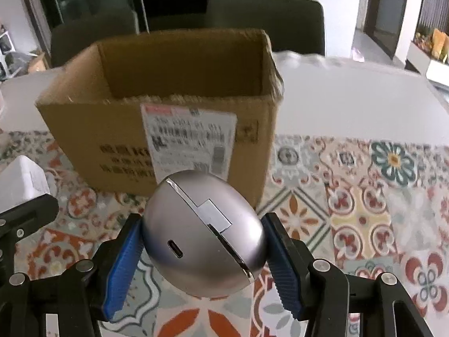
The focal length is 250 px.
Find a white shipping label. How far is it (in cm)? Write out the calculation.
Pixel: (186, 138)
Edge pixels: (148, 142), (232, 149)
Apparent span = √((232 - 148)² + (149 - 142)²) = 84 px
Actual span ≈ 7.4 cm
Depth = focal length · actual span / apparent span = 250 · 7.4 / 84 = 22.0 cm
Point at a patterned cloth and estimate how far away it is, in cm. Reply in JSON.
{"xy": [358, 182], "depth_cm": 28.1}
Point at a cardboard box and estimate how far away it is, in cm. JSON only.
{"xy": [226, 71], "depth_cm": 30.3}
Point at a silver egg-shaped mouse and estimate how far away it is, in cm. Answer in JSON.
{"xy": [203, 235], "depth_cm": 9.4}
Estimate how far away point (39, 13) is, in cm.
126.4
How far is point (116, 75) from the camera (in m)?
0.333
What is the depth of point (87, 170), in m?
0.277
